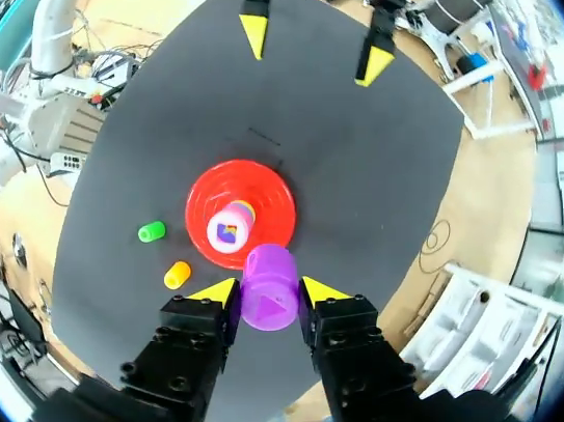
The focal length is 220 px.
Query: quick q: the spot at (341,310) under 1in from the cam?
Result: no
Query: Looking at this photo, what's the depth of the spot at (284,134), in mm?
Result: approx. 340mm
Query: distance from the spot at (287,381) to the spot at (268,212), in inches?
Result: approx. 15.2in
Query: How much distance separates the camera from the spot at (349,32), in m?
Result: approx. 0.328m
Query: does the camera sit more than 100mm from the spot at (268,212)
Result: yes
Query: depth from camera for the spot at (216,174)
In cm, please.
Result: approx. 31.6cm
